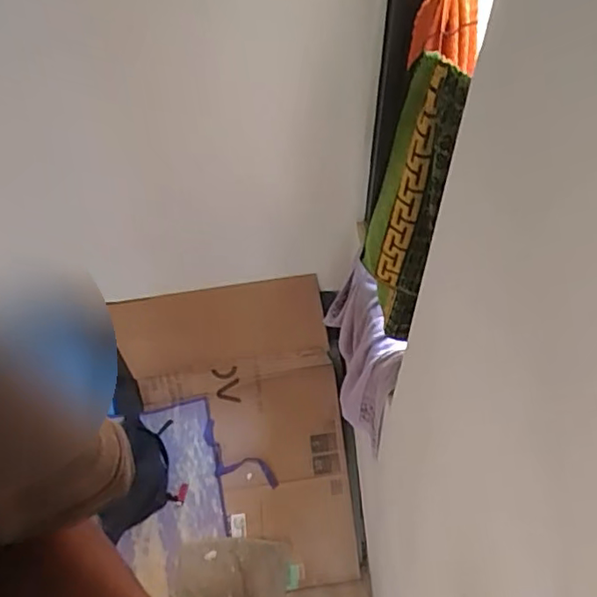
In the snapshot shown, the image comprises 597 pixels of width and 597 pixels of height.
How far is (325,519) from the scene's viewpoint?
2.005 metres

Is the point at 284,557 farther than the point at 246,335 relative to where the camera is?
No

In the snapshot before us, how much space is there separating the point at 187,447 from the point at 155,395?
267mm

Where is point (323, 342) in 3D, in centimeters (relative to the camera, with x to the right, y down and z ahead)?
(10.1, 18.1, 221.8)

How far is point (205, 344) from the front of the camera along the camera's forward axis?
2.320m

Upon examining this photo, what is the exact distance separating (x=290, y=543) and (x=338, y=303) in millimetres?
875

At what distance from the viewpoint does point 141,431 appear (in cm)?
220.5

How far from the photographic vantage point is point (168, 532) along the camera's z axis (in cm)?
202.4

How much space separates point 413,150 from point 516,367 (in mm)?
452

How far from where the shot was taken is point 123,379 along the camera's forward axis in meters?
2.362

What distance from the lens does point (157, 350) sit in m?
2.334

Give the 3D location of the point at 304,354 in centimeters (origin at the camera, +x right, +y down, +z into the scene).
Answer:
(2.6, 22.8, 224.7)

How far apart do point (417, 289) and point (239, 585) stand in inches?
53.65

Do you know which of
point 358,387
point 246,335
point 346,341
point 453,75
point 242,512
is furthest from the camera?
point 246,335

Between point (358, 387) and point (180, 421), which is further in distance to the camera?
point (180, 421)

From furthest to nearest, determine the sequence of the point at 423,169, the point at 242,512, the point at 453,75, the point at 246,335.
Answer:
the point at 246,335 → the point at 242,512 → the point at 423,169 → the point at 453,75

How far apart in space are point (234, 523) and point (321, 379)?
0.614m

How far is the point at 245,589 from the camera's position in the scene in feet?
6.395

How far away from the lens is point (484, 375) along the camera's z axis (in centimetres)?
112.4

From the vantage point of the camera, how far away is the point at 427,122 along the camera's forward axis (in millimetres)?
948

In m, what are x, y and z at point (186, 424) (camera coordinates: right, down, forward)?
(-0.425, 0.495, 2.233)

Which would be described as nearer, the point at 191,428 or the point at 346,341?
the point at 346,341

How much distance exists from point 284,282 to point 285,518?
868mm
